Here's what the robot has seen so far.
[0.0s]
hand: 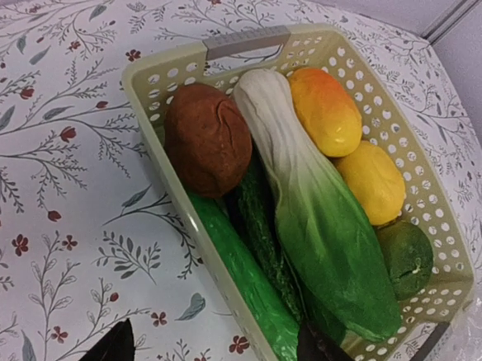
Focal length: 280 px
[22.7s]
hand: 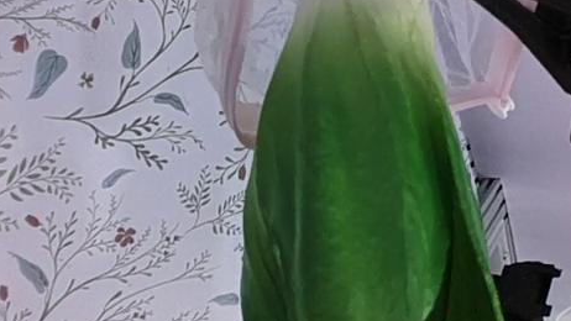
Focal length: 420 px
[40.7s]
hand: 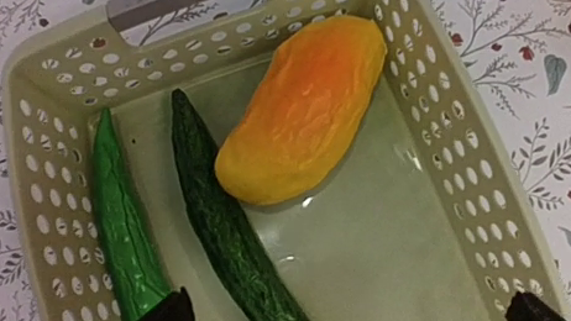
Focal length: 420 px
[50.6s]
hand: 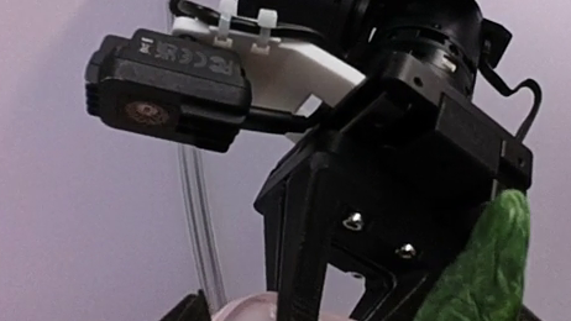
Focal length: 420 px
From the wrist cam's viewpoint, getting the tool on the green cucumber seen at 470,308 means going up.
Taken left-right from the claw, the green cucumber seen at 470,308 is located 2.3 cm to the right.
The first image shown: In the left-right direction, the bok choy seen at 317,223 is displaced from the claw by 6.6 cm to the right.
